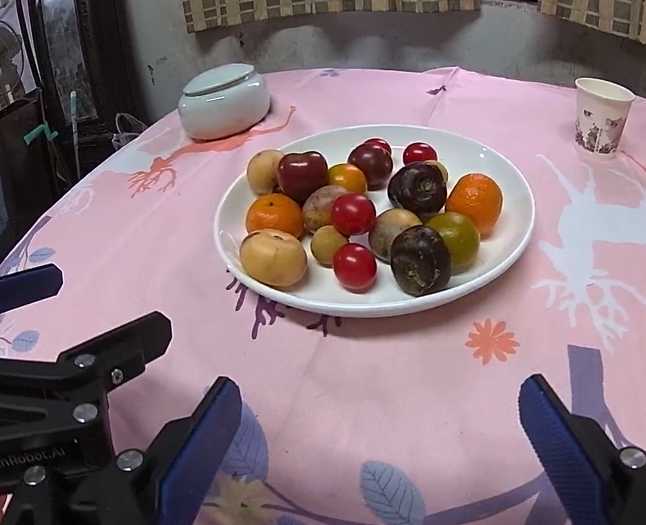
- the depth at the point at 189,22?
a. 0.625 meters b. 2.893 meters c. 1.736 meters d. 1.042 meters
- d.
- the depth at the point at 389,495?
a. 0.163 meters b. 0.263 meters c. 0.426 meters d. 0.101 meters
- a.
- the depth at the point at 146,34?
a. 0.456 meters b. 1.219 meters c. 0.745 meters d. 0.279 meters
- b.
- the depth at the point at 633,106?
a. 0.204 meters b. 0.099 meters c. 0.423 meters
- c.
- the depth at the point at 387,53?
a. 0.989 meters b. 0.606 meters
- a.
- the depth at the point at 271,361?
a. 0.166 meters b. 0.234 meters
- b.
